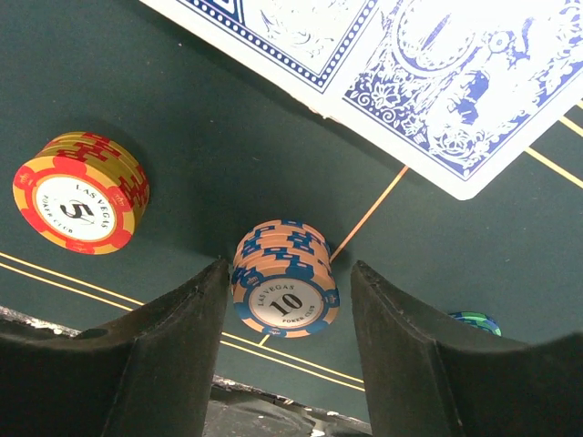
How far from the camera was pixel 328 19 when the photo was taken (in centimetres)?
8.5

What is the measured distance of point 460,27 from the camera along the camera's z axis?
0.281 ft

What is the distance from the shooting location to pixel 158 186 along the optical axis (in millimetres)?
137

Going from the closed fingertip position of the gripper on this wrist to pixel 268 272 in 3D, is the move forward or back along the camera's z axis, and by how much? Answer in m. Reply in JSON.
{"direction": "back", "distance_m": 0.024}

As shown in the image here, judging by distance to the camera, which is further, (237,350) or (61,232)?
(237,350)

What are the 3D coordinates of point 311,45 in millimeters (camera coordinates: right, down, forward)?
(5, -44, 89)

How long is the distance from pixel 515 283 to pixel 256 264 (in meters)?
0.119

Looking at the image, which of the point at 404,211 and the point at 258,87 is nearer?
the point at 258,87

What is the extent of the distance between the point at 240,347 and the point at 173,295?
104 millimetres

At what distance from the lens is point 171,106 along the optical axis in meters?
0.119

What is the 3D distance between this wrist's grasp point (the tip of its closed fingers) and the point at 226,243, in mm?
29

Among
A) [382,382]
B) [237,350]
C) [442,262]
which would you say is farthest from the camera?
[237,350]

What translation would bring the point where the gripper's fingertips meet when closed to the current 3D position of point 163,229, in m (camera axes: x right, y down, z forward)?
(-0.052, -0.016, 0.000)

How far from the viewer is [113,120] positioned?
0.122 m

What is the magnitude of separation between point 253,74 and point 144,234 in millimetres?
83

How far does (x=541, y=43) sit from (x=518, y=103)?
15 mm

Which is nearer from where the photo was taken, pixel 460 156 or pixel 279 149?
pixel 460 156

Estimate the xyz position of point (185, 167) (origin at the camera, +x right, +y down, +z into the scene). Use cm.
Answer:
(-3.9, -2.0, 13.2)

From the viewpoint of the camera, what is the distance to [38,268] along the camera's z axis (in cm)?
16.6

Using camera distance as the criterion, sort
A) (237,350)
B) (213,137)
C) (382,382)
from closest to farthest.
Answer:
(382,382) → (213,137) → (237,350)

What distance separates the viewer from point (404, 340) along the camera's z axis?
0.080 m

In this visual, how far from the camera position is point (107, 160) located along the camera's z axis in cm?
11.8

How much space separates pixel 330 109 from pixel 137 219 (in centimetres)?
7.7

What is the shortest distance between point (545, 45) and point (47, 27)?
138mm

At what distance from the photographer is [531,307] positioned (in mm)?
169

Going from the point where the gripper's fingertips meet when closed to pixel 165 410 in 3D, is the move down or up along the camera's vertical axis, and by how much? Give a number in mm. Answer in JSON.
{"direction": "down", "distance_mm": 21}

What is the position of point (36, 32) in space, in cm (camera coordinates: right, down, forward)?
(-7.7, -5.7, 10.7)
